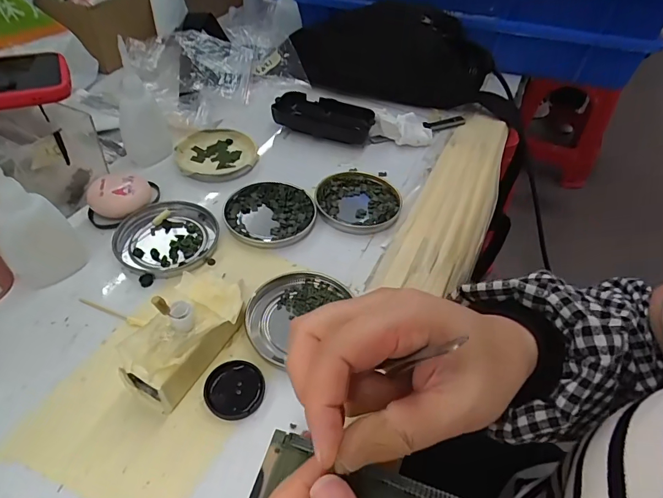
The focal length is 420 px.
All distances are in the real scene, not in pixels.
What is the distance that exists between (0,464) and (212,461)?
0.367 feet

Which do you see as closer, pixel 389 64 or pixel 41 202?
pixel 41 202

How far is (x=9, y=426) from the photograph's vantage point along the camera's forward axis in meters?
0.239

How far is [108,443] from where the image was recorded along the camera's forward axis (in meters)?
0.236

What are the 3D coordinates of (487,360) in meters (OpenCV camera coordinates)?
(0.070, 0.050, 0.189)

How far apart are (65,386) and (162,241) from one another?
12.8 cm

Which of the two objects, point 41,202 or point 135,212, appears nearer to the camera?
point 41,202

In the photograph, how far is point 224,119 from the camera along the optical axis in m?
0.483

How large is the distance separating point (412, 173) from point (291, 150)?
133 millimetres

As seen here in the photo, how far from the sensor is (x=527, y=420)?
0.729 feet

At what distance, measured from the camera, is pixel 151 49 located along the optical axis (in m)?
0.525

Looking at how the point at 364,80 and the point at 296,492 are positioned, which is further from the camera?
the point at 364,80

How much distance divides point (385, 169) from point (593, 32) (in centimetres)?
38.9

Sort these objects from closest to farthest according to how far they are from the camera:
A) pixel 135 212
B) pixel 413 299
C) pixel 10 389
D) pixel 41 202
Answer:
pixel 413 299, pixel 10 389, pixel 41 202, pixel 135 212

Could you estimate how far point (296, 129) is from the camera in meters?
0.466

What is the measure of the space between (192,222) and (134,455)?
0.186m

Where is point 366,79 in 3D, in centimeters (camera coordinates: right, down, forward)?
(5.0, -24.4, 60.2)

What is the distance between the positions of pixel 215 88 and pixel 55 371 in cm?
35.8

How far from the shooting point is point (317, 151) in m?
0.457

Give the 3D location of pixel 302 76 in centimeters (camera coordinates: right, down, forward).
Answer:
(-3.8, -22.0, 53.5)

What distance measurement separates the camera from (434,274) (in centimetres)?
34.1

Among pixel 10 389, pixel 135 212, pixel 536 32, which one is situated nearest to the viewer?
pixel 10 389

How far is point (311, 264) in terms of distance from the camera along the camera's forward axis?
340mm
